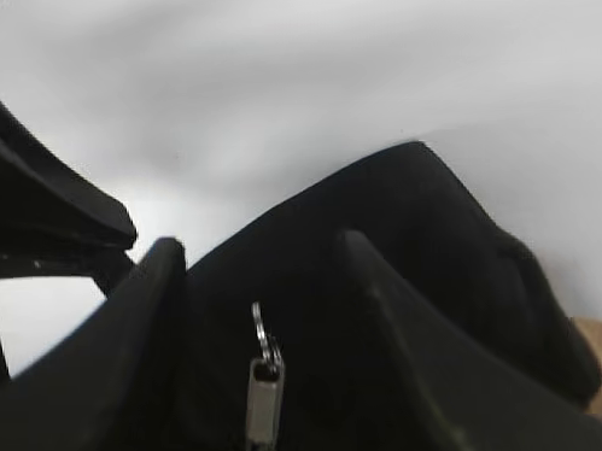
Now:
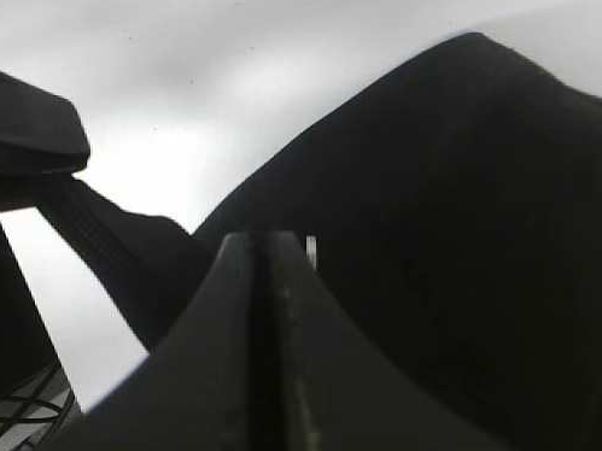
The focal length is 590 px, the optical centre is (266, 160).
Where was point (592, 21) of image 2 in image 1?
[514, 142]
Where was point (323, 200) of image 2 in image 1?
[280, 272]
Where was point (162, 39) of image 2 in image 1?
[153, 116]
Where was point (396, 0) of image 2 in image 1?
[356, 107]
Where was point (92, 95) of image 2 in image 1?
[84, 159]
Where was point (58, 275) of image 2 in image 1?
[28, 320]
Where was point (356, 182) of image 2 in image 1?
[310, 258]
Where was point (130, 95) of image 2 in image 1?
[119, 162]
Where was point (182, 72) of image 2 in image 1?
[168, 147]
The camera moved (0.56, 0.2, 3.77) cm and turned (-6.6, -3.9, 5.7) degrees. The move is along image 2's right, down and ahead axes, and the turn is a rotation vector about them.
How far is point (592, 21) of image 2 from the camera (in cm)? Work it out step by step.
Same point in image 1: (514, 142)
Lens distortion: small
Corrected for the turn = (514, 142) rotated by (6.6, 3.9, -5.7) degrees = (560, 44)
Parallax in x = 560 - 592 = -32 px
Pixels from centre = 560 - 266 = 294 px
Depth = (focal length * move right - pixels from centre * move ahead) / parallax = (590 * 0.56 - 294 * 3.77) / (-32) = (330.4 - 1108.38) / (-32) = -777.98 / (-32) = 24.3 cm
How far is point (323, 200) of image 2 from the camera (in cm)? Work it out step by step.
Same point in image 1: (280, 272)
Lens distortion: small
Corrected for the turn = (280, 272) rotated by (6.6, 3.9, -5.7) degrees = (327, 199)
Parallax in x = 327 - 323 = 4 px, too small to triangulate
Depth: about 25.3 cm
